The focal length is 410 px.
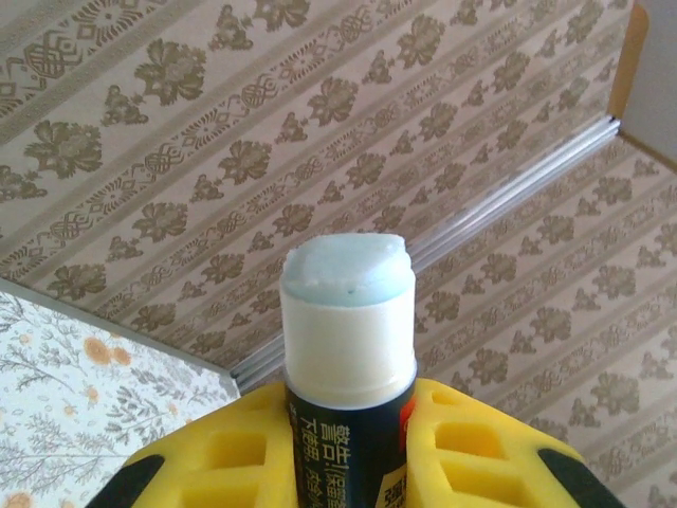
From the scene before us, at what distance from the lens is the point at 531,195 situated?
0.860m

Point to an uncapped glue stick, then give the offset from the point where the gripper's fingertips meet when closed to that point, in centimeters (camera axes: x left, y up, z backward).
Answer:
[348, 350], offset (0.1, 1.9, 2.7)

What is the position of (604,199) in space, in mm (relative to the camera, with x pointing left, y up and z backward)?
(-516, 109, -803)

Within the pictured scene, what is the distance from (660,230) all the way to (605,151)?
199mm

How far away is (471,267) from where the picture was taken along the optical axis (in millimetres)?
835

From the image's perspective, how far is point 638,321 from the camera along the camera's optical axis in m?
0.691

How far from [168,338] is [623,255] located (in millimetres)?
827

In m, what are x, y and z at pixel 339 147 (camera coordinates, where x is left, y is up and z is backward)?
(0.004, 0.153, -0.591)

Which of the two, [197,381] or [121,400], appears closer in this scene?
[121,400]

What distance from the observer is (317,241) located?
3.00 inches

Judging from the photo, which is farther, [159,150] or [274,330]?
[274,330]

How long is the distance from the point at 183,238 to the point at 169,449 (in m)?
0.546

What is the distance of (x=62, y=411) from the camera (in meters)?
0.423

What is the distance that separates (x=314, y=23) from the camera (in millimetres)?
449

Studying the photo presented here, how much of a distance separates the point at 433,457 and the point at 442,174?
2.370ft

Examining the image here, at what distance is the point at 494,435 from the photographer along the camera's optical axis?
0.227ft

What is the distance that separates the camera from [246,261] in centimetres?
66.9
